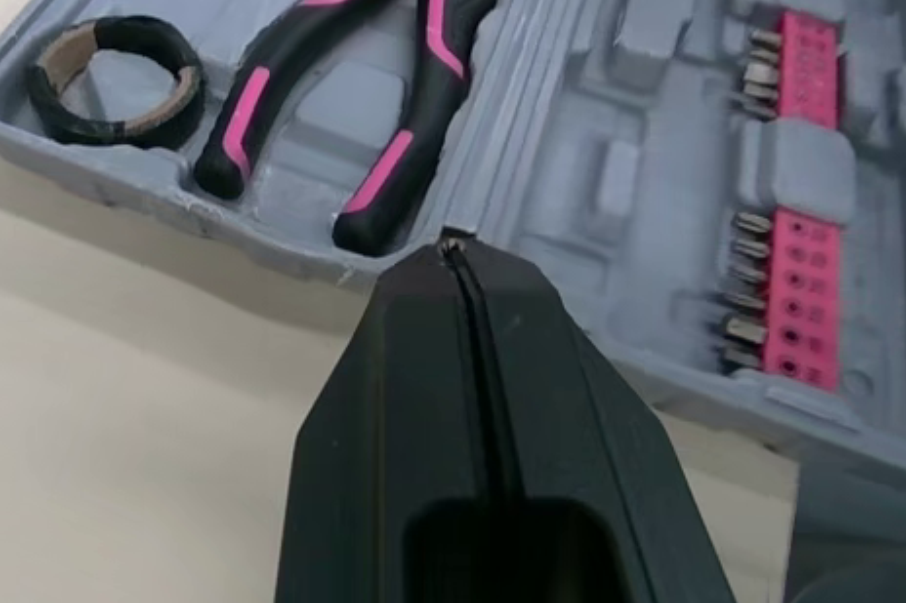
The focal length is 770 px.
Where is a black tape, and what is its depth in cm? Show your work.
Pixel: (153, 38)
Edge pixels: (26, 81), (204, 81)
Span in the image = 204 − 26 = 178 px
Physical span ≈ 4.3 cm
Depth = focal length × physical span / span in the image = 770 × 4.3 / 178 = 18.6 cm
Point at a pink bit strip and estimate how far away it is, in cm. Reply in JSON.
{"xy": [397, 149], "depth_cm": 18.6}
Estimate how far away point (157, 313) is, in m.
0.189
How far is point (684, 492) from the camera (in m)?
0.061
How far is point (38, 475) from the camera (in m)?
0.166
